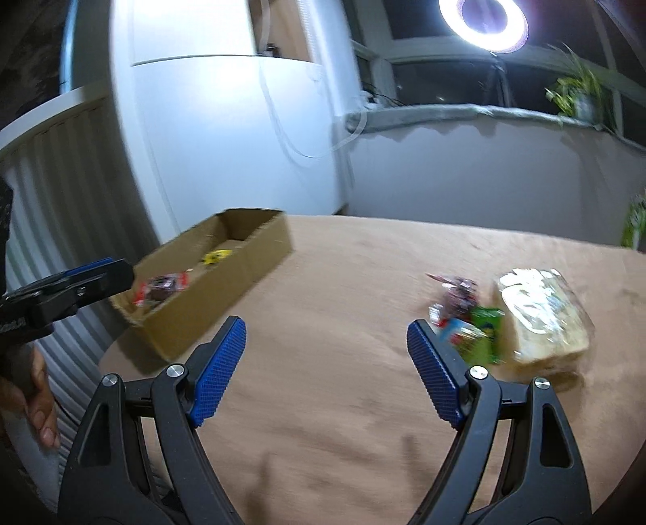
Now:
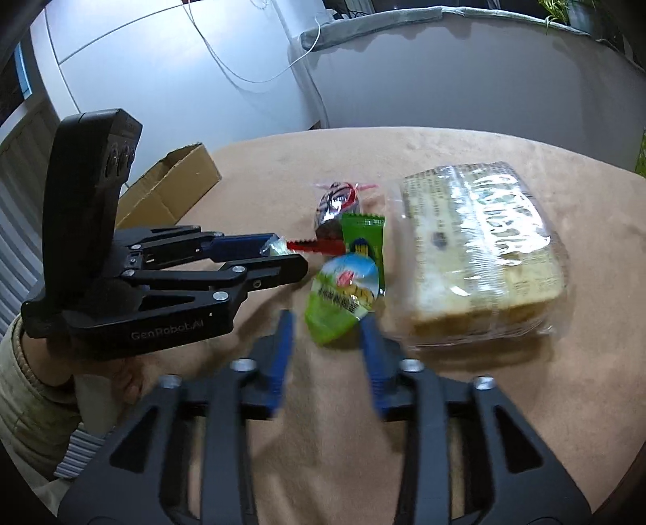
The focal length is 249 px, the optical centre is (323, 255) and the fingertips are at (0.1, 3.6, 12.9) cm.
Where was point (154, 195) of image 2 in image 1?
[239, 255]
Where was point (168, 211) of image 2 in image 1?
[245, 272]
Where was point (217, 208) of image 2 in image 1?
[314, 284]
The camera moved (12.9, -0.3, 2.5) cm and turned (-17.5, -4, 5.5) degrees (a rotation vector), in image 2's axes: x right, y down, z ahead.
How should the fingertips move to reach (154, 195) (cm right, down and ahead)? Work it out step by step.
Match in image 1: (239, 255)
Lens distortion: too large to triangulate
Depth by eye ≈ 25.1 cm
Right of the camera ≈ -21.0 cm
Down from the camera ≈ -7.4 cm
Offset = (right, down, depth) - fingertips = (-21.0, -7.4, 25.1) - (0.1, 3.6, 12.9) = (-21.1, -11.0, 12.2) cm
Would closing now pinch that exact spot? no
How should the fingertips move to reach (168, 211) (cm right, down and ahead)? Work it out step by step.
Match in image 1: (245, 272)
Lens distortion: too large to triangulate
Depth by eye ≈ 27.5 cm
Right of the camera ≈ -20.2 cm
Down from the camera ≈ -5.7 cm
Offset = (right, down, depth) - fingertips = (-20.2, -5.7, 27.5) - (0.1, 3.6, 12.9) = (-20.3, -9.3, 14.6) cm
Would closing now pinch that exact spot? no
